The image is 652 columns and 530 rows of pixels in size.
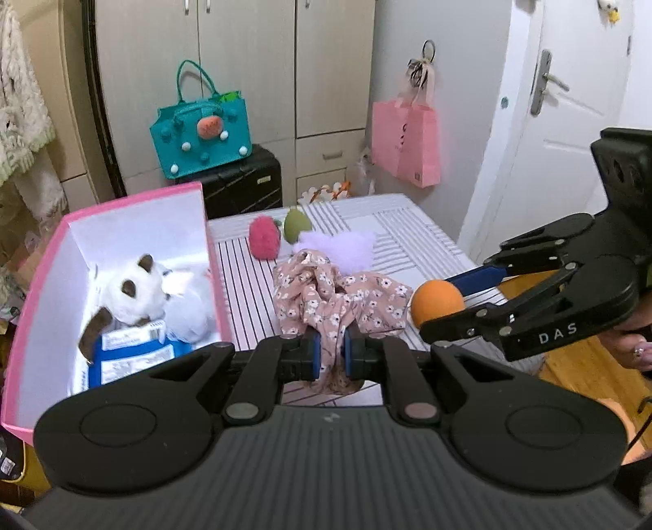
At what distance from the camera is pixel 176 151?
79.2 centimetres

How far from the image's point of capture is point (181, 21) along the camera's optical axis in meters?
0.677

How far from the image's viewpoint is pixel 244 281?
371mm

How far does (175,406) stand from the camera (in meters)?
0.056

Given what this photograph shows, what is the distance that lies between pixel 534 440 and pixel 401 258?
0.386 meters

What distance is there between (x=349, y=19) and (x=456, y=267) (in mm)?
1066

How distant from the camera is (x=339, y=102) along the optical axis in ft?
3.788

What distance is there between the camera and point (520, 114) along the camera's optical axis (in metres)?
0.699

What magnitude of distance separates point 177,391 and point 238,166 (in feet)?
3.091

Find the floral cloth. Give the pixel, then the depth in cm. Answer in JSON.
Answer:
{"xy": [338, 297], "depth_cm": 14.8}

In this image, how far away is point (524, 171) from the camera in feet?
2.794

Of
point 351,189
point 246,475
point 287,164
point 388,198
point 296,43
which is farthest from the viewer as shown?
point 351,189

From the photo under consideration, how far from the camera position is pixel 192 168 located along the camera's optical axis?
854 millimetres

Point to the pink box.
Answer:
(36, 281)

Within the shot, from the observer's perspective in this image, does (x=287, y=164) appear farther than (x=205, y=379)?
Yes

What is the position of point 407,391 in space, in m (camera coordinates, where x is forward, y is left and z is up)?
(0.068, -0.019, -0.035)

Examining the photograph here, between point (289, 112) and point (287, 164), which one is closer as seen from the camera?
point (289, 112)

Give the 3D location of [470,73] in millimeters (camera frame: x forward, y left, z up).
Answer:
(706, -411, 520)

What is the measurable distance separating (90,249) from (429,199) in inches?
39.88
